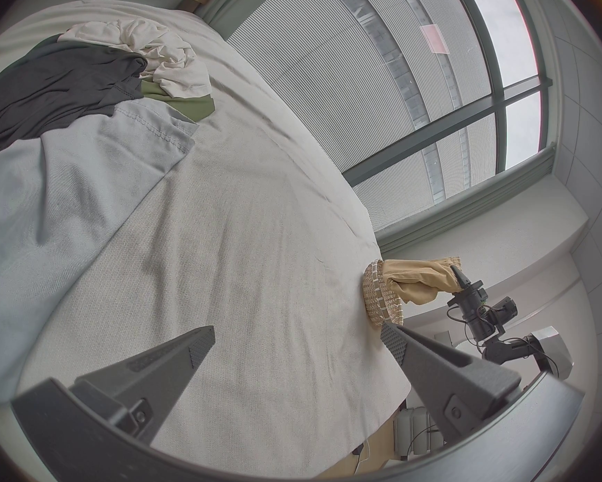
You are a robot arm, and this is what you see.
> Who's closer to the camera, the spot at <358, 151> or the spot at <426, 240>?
spot at <358, 151>
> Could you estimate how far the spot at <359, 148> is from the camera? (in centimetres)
127
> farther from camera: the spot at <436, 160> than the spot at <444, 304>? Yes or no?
No
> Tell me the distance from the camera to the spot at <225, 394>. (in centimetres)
15
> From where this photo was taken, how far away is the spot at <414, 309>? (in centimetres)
161
